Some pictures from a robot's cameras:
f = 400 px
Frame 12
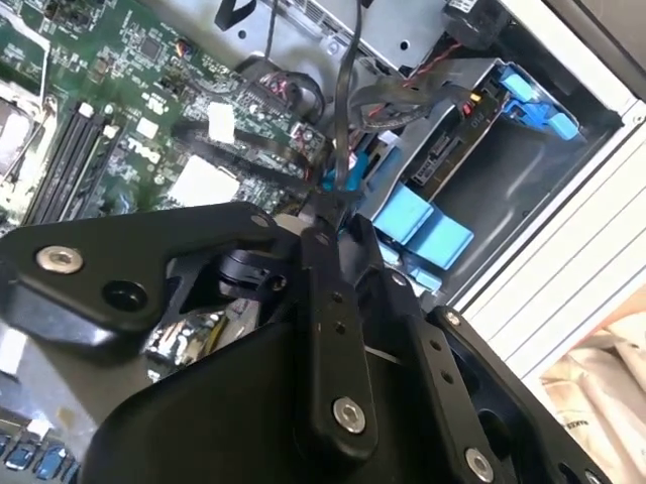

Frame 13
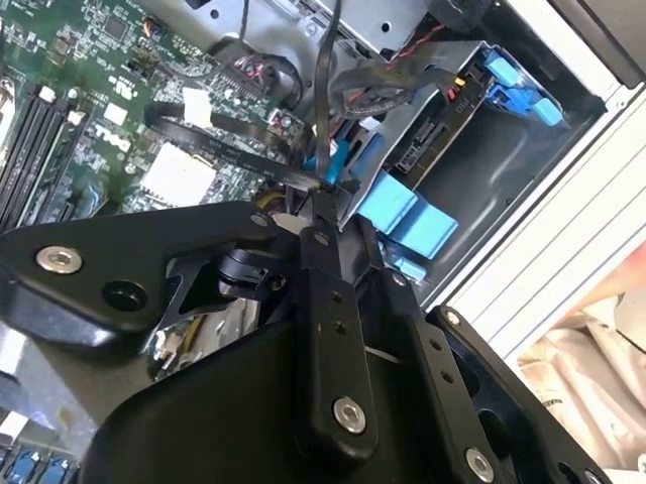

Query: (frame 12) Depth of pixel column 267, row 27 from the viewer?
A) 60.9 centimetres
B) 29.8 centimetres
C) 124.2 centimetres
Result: B
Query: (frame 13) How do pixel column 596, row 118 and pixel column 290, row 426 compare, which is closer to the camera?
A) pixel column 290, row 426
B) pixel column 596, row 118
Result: A
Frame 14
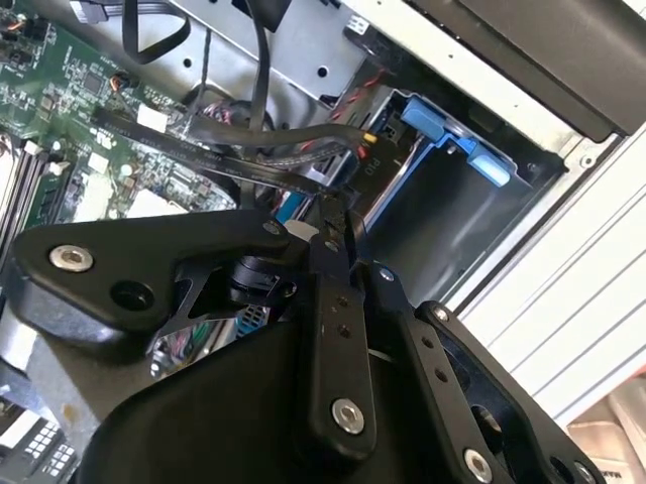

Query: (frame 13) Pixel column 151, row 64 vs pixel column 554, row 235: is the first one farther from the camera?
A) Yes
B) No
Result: B
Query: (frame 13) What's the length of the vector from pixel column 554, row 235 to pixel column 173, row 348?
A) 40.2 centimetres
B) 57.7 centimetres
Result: A
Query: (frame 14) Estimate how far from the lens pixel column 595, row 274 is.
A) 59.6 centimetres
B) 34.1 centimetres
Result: B
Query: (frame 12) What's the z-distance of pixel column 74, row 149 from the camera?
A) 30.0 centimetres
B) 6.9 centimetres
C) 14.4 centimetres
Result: A
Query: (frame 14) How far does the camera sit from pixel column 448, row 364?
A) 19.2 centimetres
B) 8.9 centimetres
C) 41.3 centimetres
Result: B
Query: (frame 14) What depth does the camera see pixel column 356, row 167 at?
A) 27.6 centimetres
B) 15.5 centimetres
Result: B
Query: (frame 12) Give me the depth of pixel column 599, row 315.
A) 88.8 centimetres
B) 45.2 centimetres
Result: B
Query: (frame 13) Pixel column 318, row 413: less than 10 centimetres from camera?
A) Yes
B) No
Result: A
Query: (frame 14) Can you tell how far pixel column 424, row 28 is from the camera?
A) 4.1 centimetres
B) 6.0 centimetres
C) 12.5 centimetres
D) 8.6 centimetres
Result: C
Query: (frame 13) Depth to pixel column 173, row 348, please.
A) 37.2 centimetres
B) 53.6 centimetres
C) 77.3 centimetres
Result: A
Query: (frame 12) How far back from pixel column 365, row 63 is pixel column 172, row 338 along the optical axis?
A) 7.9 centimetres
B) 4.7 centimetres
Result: A
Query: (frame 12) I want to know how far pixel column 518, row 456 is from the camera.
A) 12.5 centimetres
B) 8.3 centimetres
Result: B
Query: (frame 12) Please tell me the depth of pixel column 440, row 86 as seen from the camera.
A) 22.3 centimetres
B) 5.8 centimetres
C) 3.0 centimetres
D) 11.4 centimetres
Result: A
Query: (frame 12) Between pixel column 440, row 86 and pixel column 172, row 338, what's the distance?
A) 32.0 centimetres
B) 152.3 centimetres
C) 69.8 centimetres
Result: A
